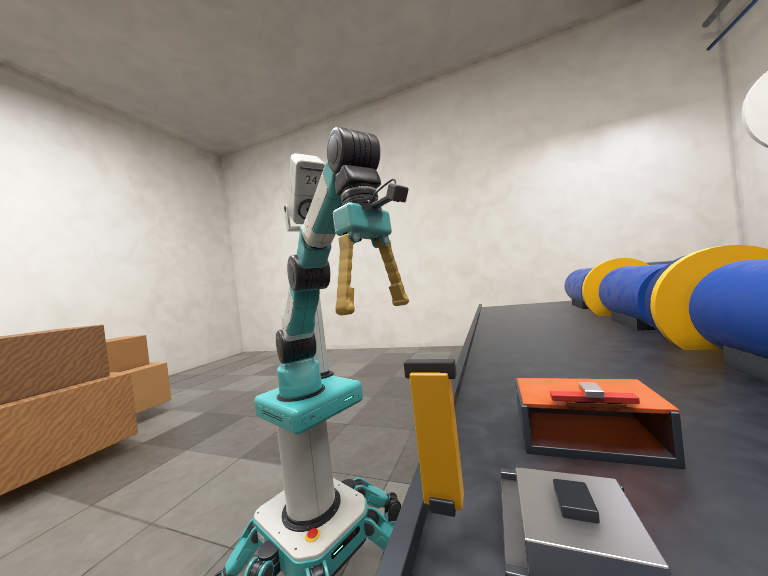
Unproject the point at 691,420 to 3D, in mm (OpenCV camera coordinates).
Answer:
(549, 237, 501)

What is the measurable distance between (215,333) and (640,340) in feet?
22.305

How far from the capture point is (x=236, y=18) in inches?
134.02

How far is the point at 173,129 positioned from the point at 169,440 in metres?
5.636

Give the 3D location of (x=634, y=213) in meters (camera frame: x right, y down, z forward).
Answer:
(3.492, -1.039, 3.913)

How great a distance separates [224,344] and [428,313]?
453.5 centimetres

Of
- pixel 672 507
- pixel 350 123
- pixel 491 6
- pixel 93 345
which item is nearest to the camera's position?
pixel 672 507

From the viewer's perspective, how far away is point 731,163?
3.545 m

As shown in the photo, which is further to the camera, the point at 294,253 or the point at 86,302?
the point at 294,253

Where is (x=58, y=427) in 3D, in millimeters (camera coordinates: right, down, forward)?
(-2386, 1023, 2058)

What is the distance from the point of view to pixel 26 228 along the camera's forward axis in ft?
12.111

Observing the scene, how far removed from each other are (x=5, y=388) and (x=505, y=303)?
528.7 centimetres

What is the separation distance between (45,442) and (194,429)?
964 millimetres

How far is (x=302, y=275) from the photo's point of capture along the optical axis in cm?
72.6

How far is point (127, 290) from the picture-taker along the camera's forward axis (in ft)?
15.235

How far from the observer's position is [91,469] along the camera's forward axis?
7.259 ft

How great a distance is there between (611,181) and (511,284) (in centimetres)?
194.8

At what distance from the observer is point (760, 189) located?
3247 millimetres

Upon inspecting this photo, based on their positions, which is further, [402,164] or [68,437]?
[402,164]

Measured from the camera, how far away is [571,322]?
1.461 meters

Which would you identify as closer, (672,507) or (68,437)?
(672,507)

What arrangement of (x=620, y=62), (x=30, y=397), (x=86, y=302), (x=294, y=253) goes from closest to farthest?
(x=30, y=397), (x=620, y=62), (x=86, y=302), (x=294, y=253)

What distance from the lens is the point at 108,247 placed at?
14.662 ft
